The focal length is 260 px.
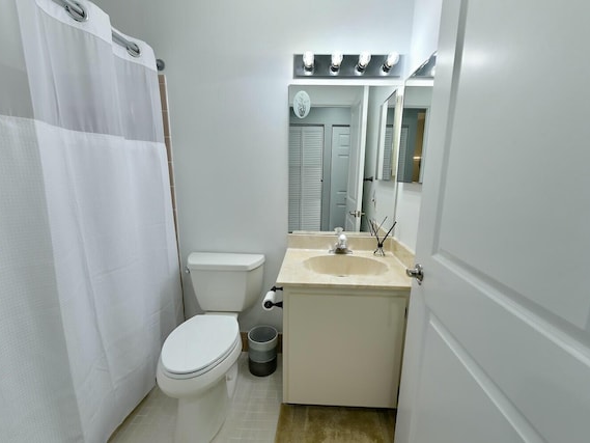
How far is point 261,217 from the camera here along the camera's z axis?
5.54ft

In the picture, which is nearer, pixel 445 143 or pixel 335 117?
pixel 445 143

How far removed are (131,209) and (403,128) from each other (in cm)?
147

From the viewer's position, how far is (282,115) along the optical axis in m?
1.56

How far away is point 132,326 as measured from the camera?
1328mm

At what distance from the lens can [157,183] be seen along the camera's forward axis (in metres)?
1.49

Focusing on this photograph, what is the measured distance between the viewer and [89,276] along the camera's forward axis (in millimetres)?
1106

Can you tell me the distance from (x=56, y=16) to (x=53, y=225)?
752 mm

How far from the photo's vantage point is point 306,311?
121 centimetres

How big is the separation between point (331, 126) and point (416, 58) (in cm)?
55

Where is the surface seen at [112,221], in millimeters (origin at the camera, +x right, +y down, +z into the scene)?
(-823, 0, 1189)

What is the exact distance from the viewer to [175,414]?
1400mm

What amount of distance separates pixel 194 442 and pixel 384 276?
1.18 metres

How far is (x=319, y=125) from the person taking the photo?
157 cm

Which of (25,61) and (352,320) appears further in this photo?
(352,320)

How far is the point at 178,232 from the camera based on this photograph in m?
1.74

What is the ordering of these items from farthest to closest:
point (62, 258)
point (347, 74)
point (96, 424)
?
point (347, 74), point (96, 424), point (62, 258)

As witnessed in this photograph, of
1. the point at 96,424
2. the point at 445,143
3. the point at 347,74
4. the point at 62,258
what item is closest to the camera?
the point at 445,143

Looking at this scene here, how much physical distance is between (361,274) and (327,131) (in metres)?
0.89

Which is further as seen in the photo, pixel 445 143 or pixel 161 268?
pixel 161 268

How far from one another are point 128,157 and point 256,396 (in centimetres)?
147

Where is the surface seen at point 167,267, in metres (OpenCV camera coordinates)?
(-0.78, 0.28, 1.61)

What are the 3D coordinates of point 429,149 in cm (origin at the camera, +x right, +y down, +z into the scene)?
(45, -24, 85)
